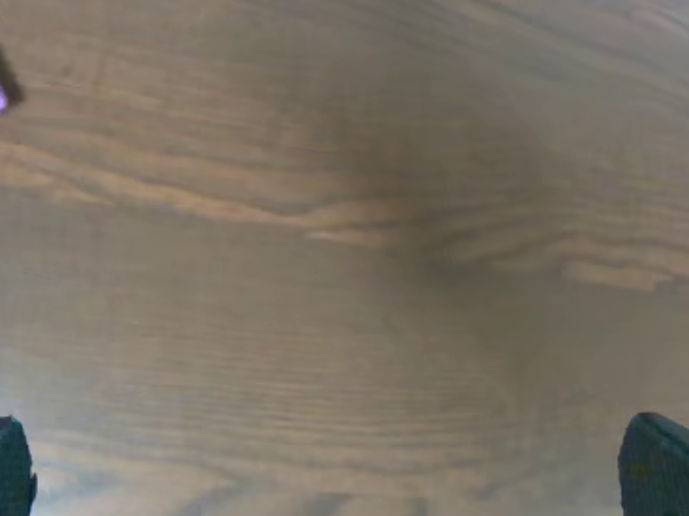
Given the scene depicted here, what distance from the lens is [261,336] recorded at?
435mm

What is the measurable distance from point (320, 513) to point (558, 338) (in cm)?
24.0

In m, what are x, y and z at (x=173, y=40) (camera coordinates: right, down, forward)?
(-0.134, -0.170, 0.464)

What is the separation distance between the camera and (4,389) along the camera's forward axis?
14.72 inches

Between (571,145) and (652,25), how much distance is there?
19.4 centimetres

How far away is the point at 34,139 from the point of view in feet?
1.355

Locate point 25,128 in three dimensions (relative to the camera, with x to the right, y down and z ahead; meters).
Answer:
(-0.224, -0.091, 0.413)

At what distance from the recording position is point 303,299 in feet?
1.479

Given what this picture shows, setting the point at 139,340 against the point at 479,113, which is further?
the point at 479,113

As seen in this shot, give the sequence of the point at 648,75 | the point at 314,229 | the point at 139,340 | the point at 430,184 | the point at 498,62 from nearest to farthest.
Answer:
the point at 139,340
the point at 314,229
the point at 430,184
the point at 498,62
the point at 648,75

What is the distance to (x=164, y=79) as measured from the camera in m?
0.454

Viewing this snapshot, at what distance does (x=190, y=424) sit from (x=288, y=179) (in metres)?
0.193

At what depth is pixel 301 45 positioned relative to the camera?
0.499 metres

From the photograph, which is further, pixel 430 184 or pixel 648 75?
pixel 648 75

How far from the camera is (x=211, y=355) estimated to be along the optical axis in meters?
0.420

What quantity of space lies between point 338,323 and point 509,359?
14.5cm

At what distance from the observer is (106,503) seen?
0.378m

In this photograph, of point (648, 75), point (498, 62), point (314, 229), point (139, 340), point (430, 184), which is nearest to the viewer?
point (139, 340)

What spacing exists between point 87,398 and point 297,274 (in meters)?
0.166

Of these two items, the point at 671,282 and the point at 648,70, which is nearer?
the point at 671,282

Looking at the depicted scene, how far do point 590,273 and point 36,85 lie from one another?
470 mm

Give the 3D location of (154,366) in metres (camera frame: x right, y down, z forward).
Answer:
(-0.128, 0.073, 0.406)

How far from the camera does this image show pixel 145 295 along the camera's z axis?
1.360 feet
